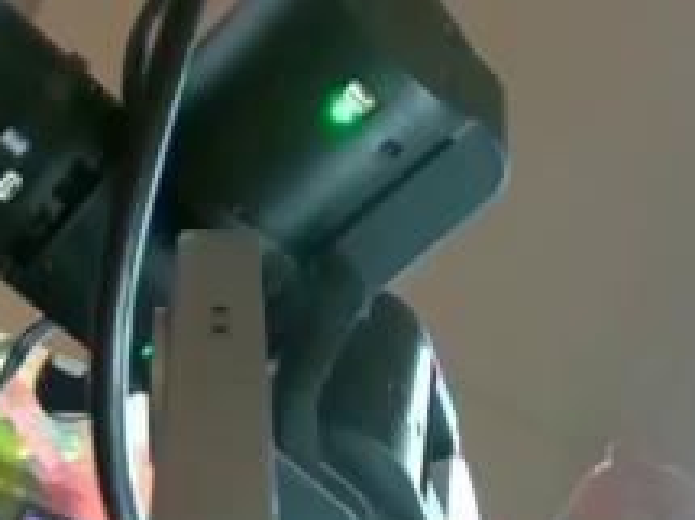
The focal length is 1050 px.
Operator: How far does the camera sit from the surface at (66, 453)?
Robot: Seen from the camera, the surface at (66, 453) lies at a depth of 2.424 m.
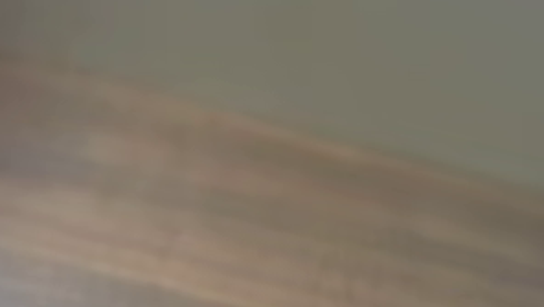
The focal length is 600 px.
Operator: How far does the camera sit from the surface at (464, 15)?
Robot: Seen from the camera, the surface at (464, 15) lies at a depth of 0.784 m.
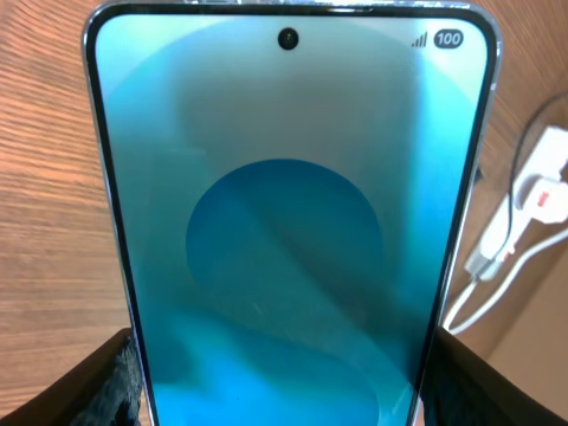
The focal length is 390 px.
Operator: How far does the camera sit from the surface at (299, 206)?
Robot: Seen from the camera, the surface at (299, 206) lies at a depth of 0.074 m.
